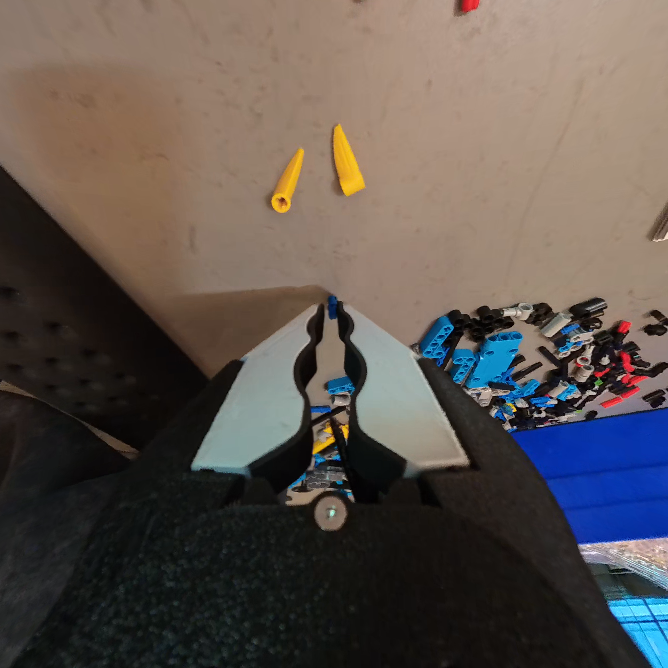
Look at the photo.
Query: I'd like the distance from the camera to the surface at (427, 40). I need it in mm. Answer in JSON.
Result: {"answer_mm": 87}
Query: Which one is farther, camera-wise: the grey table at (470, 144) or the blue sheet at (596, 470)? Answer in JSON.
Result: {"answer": "blue sheet"}
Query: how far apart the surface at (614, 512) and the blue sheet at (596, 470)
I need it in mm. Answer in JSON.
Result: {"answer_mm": 36}
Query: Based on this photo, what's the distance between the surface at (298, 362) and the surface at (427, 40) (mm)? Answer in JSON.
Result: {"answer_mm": 109}
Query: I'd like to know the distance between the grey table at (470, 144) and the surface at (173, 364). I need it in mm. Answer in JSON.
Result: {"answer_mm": 193}
